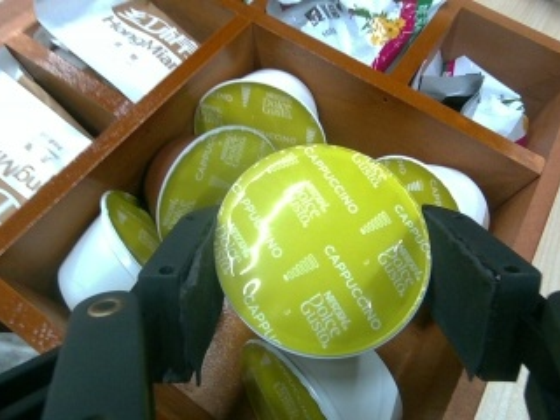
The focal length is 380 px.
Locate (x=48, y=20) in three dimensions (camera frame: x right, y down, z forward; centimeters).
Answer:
(-8.4, -6.9, 13.8)

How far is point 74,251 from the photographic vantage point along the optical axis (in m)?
0.12

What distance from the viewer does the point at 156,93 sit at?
5.09 inches

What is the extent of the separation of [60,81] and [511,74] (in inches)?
7.23

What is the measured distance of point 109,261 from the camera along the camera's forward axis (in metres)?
0.11

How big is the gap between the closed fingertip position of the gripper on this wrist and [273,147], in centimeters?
4.2

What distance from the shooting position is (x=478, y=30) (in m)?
0.16

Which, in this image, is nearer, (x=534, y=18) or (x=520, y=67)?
(x=520, y=67)

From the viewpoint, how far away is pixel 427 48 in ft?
0.49

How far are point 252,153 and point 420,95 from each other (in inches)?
2.54

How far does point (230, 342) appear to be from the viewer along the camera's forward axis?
0.14 m

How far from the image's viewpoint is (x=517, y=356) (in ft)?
0.23

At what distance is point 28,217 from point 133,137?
3.9 centimetres

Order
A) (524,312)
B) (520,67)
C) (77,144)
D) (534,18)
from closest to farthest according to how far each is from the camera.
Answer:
(524,312) < (77,144) < (520,67) < (534,18)

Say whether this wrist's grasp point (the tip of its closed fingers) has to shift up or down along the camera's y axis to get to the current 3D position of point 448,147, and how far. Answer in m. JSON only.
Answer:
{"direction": "up", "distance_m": 0.030}

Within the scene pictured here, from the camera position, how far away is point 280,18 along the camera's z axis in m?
0.15

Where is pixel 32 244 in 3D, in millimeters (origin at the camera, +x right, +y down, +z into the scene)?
(-72, 10, 110)

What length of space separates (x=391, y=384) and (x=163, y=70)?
0.14 metres

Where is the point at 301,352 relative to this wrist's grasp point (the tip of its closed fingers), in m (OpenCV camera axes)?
(-0.007, 0.023, -0.033)

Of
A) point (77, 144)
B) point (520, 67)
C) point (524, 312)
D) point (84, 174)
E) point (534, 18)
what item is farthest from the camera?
point (534, 18)

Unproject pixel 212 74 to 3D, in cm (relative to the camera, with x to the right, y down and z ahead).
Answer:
(-2.5, -5.1, 14.3)

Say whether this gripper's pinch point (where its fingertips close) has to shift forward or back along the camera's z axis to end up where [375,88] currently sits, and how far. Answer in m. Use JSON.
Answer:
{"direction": "forward", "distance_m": 0.026}

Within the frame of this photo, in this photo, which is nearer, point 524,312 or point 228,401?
point 524,312

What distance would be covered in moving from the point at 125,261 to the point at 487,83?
0.16 metres

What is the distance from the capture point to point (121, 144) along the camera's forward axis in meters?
0.12

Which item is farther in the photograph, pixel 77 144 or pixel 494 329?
pixel 77 144

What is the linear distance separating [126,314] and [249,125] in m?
0.09
